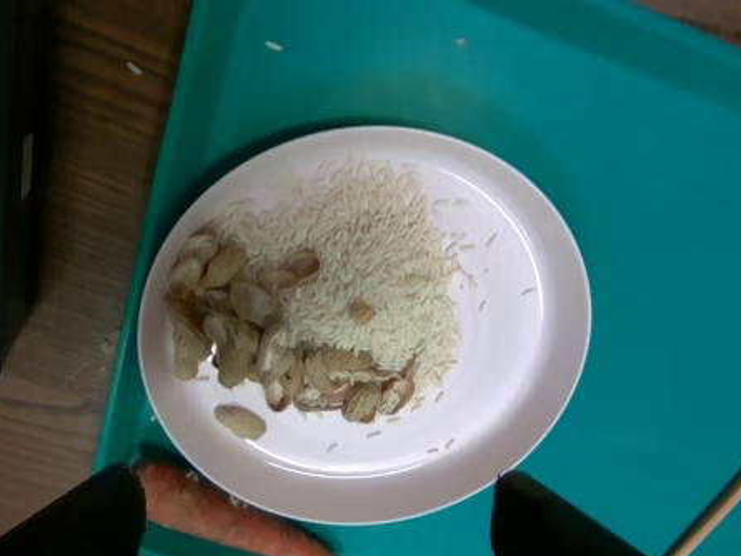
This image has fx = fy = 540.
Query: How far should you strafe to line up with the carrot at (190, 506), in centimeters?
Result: 6.1 centimeters left, approximately.
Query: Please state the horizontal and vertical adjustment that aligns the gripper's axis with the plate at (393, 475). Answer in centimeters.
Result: The alignment correction needed for the plate at (393, 475) in the tool frame is 3.7 centimeters right and 12.5 centimeters down.
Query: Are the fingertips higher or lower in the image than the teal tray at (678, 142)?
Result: The fingertips are lower in the image.
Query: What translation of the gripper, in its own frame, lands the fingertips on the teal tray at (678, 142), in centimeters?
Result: You'd move 14.4 centimeters right, 3.5 centimeters up and 15.0 centimeters forward.
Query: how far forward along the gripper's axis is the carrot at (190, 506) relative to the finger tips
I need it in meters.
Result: 0.117 meters more.
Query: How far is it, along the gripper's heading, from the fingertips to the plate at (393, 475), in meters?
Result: 0.134 meters or so.
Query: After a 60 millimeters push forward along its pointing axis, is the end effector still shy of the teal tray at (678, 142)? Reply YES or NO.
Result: YES
